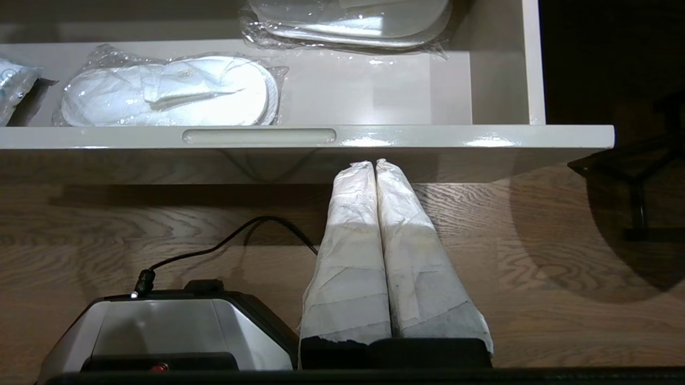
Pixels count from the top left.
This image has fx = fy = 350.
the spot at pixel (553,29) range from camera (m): 0.888
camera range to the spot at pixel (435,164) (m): 0.341
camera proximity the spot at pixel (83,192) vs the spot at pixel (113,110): spot at pixel (113,110)
